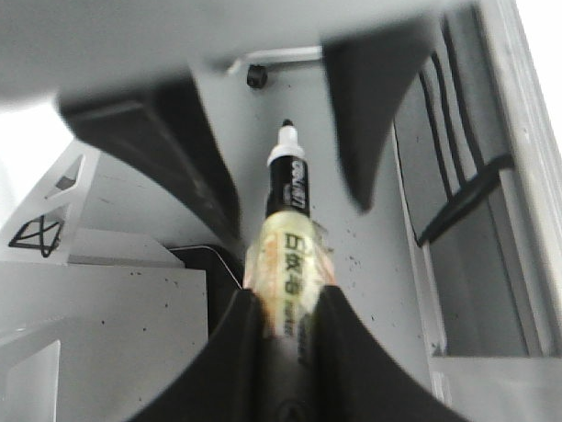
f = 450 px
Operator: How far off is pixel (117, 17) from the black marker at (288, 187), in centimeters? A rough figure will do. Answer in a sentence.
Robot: The straight-line distance between the black marker at (288, 187) and pixel (117, 17) is 8 centimeters.
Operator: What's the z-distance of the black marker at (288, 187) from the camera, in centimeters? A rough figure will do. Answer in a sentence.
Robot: From the viewpoint of this photo, the black marker at (288, 187) is 14 centimeters away.
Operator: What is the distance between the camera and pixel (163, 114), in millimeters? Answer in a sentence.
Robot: The distance from the camera to pixel (163, 114) is 112 millimeters.
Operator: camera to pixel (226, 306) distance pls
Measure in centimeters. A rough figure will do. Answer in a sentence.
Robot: The distance between the lens and pixel (226, 306) is 94 centimeters.
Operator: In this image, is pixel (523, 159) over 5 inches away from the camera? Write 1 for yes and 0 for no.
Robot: 1
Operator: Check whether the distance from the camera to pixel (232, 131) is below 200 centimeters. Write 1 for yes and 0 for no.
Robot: 1
